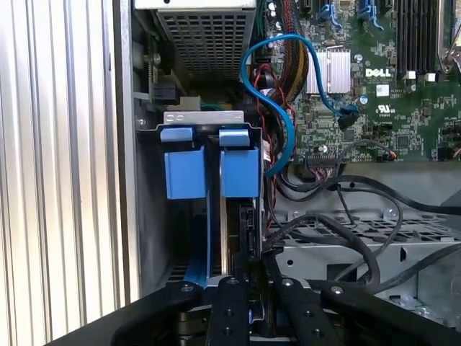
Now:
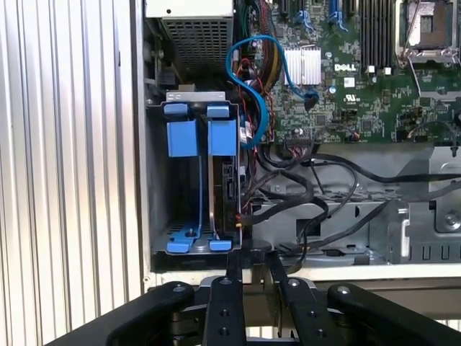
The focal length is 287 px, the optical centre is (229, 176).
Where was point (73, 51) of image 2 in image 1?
[54, 54]
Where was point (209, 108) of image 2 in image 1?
[222, 133]
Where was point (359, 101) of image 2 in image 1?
[394, 113]
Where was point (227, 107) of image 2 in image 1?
[246, 132]
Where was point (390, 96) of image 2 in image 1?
[431, 106]
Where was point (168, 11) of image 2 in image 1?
[166, 0]
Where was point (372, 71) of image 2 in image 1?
[413, 77]
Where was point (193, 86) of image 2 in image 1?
[198, 99]
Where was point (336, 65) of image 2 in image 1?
[368, 71]
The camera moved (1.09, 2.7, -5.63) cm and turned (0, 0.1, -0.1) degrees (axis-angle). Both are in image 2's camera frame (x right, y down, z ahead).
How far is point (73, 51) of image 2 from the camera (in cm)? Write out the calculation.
Match in image 1: (54, 54)
Lens distortion: small
Without the rotation = (54, 54) rotated by (0, -0.1, 0.1) degrees = (54, 54)
Shift in x = 54 − 73 = -19 px
Pixels from centre = 54 − 229 = -175 px
Depth = (focal length × move right − pixels from centre × move ahead) ÷ shift = (287 × 1.09 − (-175) × (-5.63)) ÷ (-19) = (312.83 − 985.25) ÷ (-19) = -672.42 ÷ (-19) = 35.4 cm
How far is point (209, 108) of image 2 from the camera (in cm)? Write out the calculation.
Match in image 1: (222, 133)
Lens distortion: small
Without the rotation = (222, 133) rotated by (0, -0.1, 0.1) degrees = (222, 133)
Shift in y = 133 − 108 = 25 px
Pixels from centre = 133 − 176 = -43 px
Depth = (focal length × move down − pixels from centre × move ahead) ÷ shift = (287 × 2.7 − (-43) × (-5.63)) ÷ 25 = (774.9 − 242.09) ÷ 25 = 532.81 ÷ 25 = 21.3 cm
